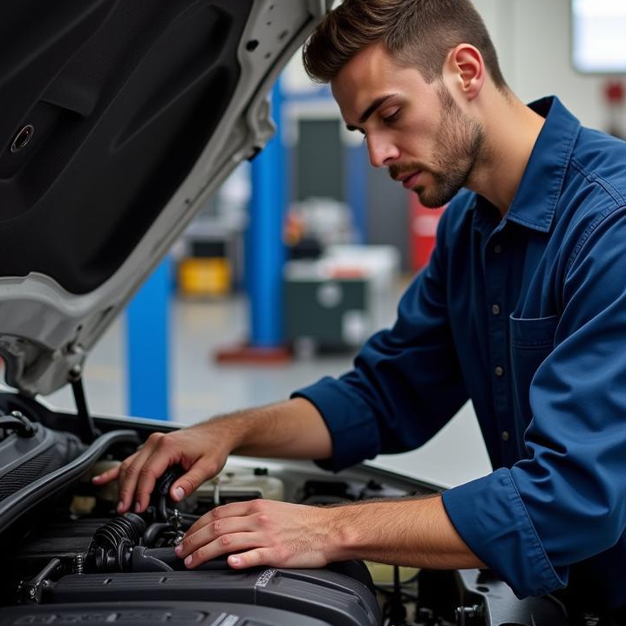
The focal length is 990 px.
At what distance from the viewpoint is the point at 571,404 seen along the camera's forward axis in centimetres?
119

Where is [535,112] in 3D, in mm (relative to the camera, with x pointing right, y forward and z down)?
(379, 1668, -342)

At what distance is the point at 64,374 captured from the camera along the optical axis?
1783 millimetres

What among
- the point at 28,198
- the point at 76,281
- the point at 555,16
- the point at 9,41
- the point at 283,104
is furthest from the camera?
the point at 555,16

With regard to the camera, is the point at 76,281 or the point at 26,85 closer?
the point at 26,85

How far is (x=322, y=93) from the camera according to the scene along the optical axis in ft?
24.3

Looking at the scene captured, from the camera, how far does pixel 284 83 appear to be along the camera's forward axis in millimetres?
8007

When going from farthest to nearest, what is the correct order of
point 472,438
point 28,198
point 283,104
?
point 283,104, point 472,438, point 28,198

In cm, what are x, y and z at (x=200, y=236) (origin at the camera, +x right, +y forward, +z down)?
(-130, 1151, -88)

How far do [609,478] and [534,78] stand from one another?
11506 millimetres

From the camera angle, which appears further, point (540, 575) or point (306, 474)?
point (306, 474)

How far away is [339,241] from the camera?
373 inches

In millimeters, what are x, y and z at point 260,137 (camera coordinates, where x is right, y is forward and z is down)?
(-94, 1762, -313)

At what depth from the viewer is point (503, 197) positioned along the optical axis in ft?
5.24

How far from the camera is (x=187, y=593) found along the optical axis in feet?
3.91

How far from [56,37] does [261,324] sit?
598 cm

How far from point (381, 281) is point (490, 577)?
21.4 feet

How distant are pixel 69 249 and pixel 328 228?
7565 mm

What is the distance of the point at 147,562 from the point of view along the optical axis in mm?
1313

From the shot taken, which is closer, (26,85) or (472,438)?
(26,85)

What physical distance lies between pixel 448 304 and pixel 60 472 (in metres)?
0.72

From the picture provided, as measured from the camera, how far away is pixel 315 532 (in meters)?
1.26

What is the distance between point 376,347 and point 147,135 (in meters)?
0.60
